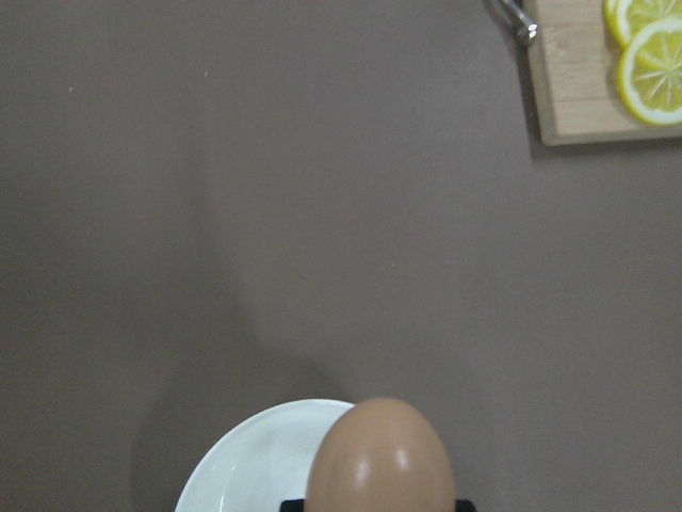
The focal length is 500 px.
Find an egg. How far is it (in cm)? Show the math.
Position in the image: (382, 459)
Endpoints: (315, 454), (447, 454)
Apparent size = 447 - 315 = 132 px
Real size ≈ 4.3 cm
Depth = focal length * real size / apparent size = 500 * 4.3 / 132 = 16.3 cm
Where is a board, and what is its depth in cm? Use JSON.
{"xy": [573, 56], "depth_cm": 29.0}
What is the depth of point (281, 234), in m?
0.274
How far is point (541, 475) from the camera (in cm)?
27.7
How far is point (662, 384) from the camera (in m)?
0.293
